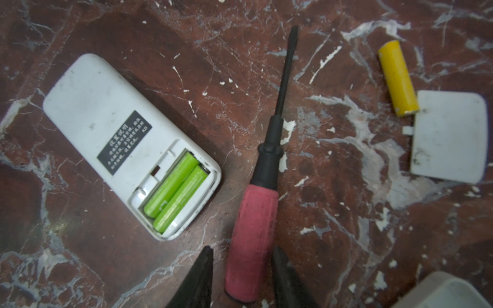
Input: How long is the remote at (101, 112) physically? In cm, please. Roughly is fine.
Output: 13cm.
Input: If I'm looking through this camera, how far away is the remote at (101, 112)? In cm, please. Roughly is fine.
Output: 11cm.
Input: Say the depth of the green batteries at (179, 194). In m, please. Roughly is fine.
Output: 0.10m.
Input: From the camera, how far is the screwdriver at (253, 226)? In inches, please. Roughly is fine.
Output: 4in.
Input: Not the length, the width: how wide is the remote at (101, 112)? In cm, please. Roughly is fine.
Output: 5cm.
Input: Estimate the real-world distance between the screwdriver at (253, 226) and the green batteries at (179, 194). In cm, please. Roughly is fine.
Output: 5cm.
